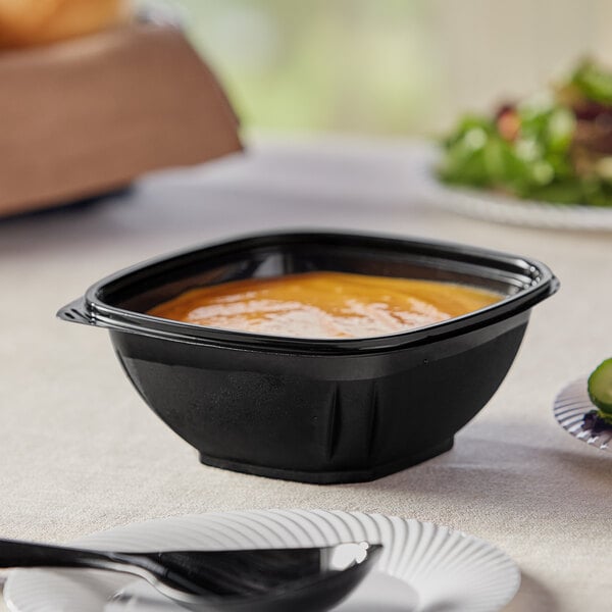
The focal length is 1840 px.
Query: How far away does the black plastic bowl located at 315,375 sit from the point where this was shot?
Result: 62.0 centimetres
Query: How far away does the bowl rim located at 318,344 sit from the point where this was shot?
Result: 60.9 centimetres
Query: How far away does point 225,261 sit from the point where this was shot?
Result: 71.9 centimetres
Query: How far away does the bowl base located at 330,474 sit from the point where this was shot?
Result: 65.0 centimetres
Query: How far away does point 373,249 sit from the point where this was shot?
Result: 72.5 centimetres
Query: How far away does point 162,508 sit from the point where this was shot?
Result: 64.1 centimetres
